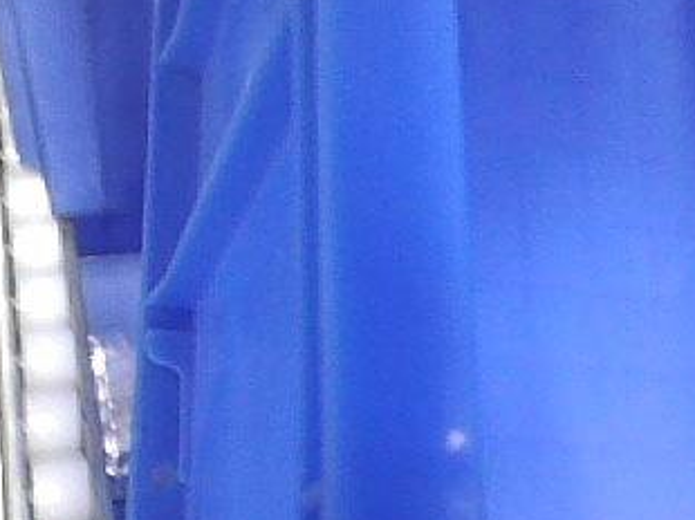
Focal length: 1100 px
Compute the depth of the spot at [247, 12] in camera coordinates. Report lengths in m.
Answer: ~0.188 m.
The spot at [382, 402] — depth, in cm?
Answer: ~9.8 cm.
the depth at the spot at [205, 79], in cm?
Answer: ~25.3 cm.
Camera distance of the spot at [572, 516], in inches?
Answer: ~10.5 in.
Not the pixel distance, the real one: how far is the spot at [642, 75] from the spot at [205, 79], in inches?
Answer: ~5.6 in.
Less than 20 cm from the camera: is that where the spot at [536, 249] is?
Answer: Nope.
